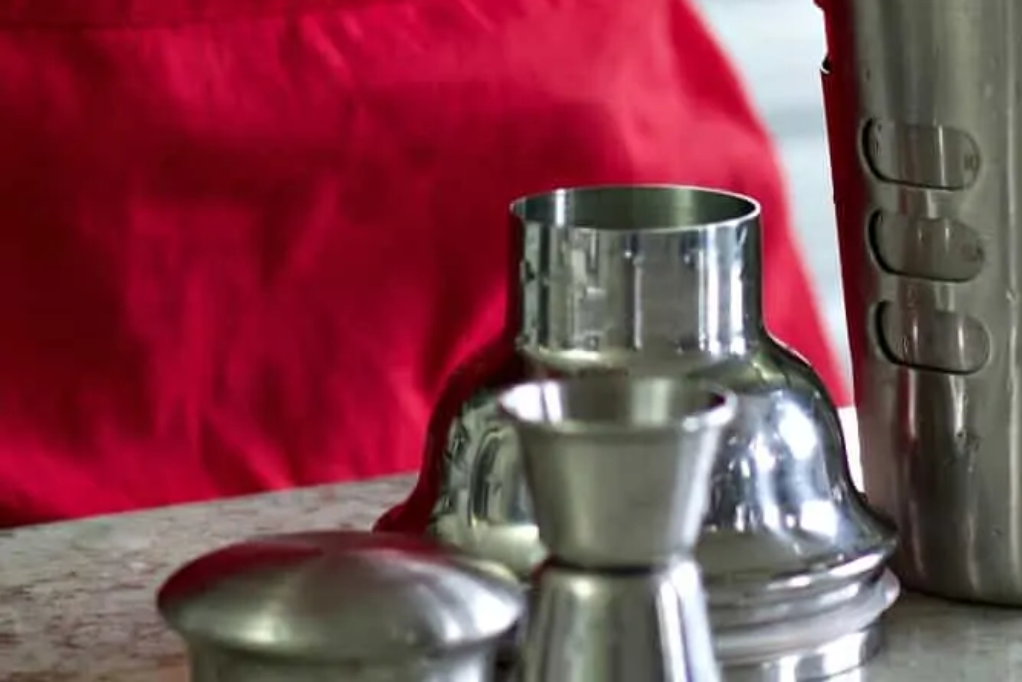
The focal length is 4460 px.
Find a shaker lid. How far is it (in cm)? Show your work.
Pixel: (339, 601)
Endpoints: (160, 598), (521, 604)
Size in pixels = sqrt((521 - 160)^2 + (604 - 598)^2) = 361 px
Actual size: about 5.5 cm
Depth = focal length * actual size / size in pixels = 4460 * 5.5 / 361 = 68.0 cm
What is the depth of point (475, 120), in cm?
101.6
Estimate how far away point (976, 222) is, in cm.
77.9
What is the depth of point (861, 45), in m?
0.792
